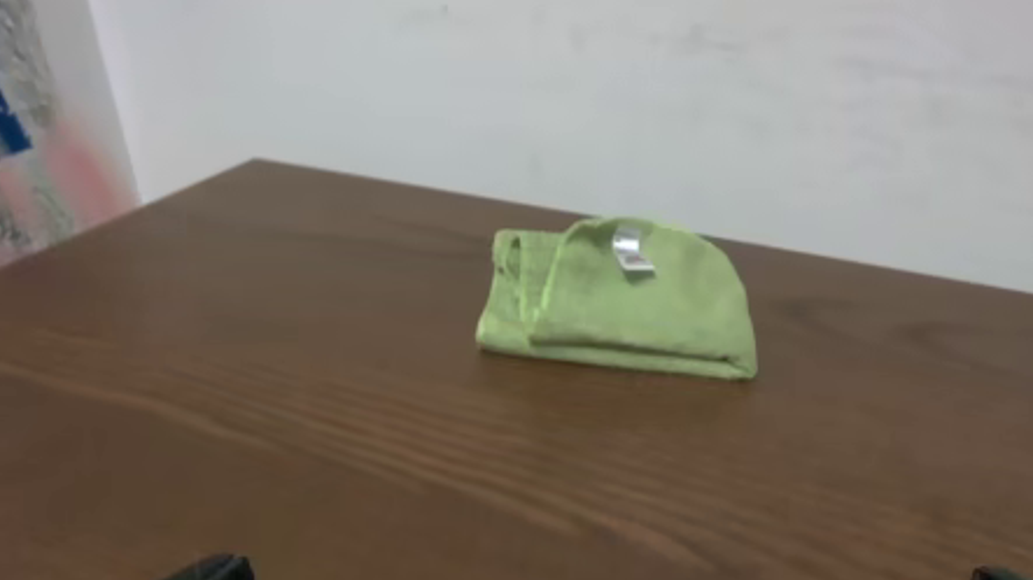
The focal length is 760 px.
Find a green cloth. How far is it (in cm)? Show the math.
Position in the image: (661, 320)
Endpoints: (494, 278), (747, 306)
Span in the image = √((747 − 494)² + (306 − 278)²) = 255 px
Actual span ≈ 15.7 cm
Depth = focal length × actual span / span in the image = 760 × 15.7 / 255 = 46.8 cm
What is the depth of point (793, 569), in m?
0.325
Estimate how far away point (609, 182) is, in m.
0.668
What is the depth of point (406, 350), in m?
0.458
